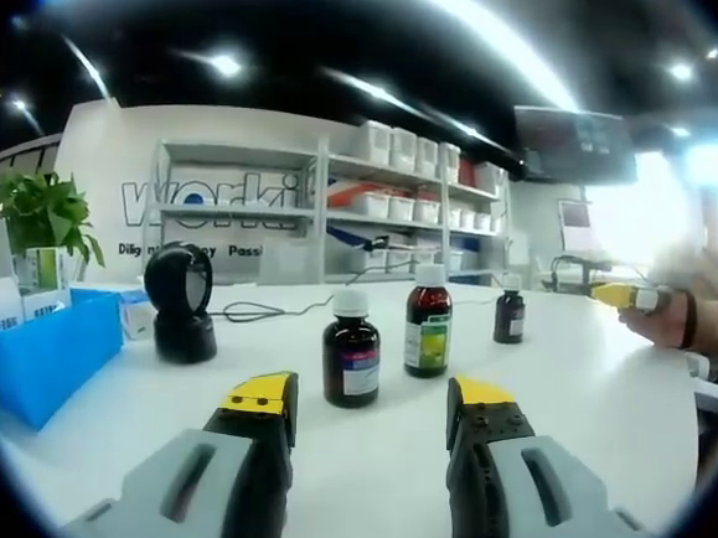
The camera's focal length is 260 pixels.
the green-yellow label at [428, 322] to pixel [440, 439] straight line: 121 millimeters.
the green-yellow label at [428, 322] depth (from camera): 254 millimeters.
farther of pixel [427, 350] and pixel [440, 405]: Pixel [427, 350].
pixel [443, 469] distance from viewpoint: 123 millimeters.
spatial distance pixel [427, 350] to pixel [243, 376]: 198 millimeters.
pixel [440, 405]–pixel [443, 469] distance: 82 millimeters.
